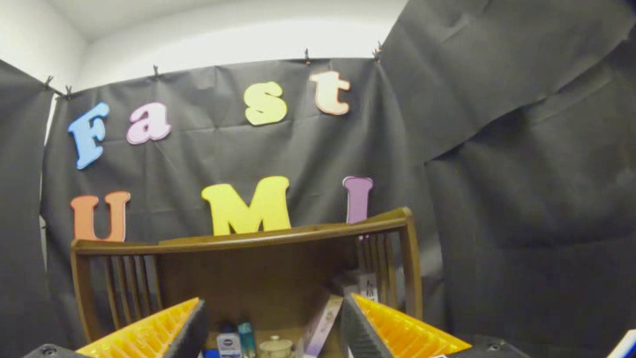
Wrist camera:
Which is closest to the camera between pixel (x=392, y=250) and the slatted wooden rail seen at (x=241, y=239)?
The slatted wooden rail seen at (x=241, y=239).
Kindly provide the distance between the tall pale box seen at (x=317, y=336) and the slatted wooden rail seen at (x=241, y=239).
About 329 millimetres.
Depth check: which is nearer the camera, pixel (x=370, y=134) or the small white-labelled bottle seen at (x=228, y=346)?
The small white-labelled bottle seen at (x=228, y=346).
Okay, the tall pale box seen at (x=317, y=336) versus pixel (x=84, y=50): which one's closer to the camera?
The tall pale box seen at (x=317, y=336).
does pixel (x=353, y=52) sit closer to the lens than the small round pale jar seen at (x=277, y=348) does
No.
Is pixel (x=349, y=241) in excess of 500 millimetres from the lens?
Yes.
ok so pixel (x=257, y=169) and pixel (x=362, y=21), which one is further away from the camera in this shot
Pixel (x=362, y=21).
